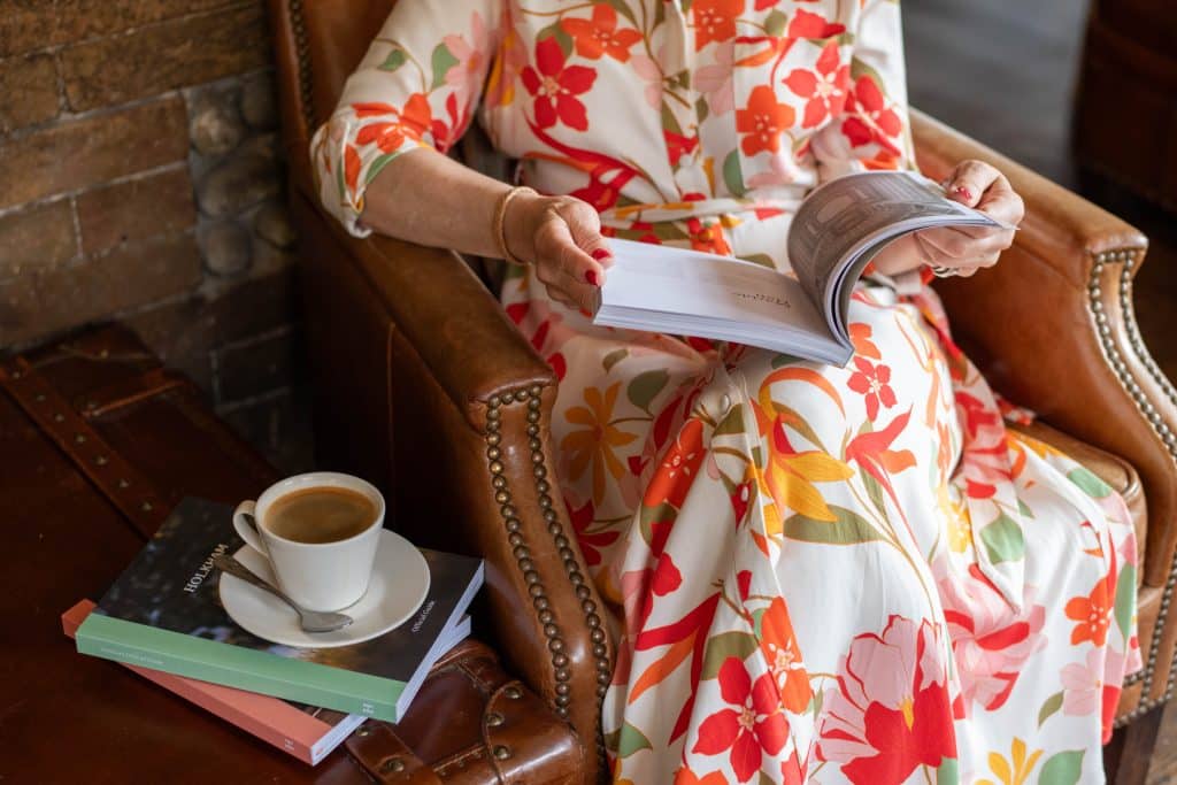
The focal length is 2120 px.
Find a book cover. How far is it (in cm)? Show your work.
Pixel: (231, 654)
Endpoints: (100, 601), (439, 654)
Apparent size = sqrt((439 - 100)^2 + (654 - 601)^2) = 343 px
Real size: about 24.6 cm
Depth = focal length * real size / apparent size = 2120 * 24.6 / 343 = 152.0 cm
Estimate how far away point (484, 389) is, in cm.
151.4
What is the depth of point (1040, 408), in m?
1.844
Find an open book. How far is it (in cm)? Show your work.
Pixel: (774, 292)
Endpoints: (597, 324), (985, 214)
Apparent size = sqrt((985 - 597)^2 + (324 - 214)^2) = 403 px
Real size: about 29.4 cm
Depth = focal length * real size / apparent size = 2120 * 29.4 / 403 = 154.7 cm
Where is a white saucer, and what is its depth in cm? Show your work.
Pixel: (369, 612)
Endpoints: (228, 612), (428, 584)
Apparent size = sqrt((428 - 228)^2 + (612 - 584)^2) = 202 px
Real size: about 14.7 cm
Depth = focal length * real size / apparent size = 2120 * 14.7 / 202 = 154.3 cm
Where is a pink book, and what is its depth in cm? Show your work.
Pixel: (262, 709)
Endpoints: (64, 632), (361, 721)
Apparent size = sqrt((361 - 64)^2 + (721 - 632)^2) = 310 px
Real size: about 21.7 cm
Depth = focal length * real size / apparent size = 2120 * 21.7 / 310 = 148.4 cm
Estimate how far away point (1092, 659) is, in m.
1.665
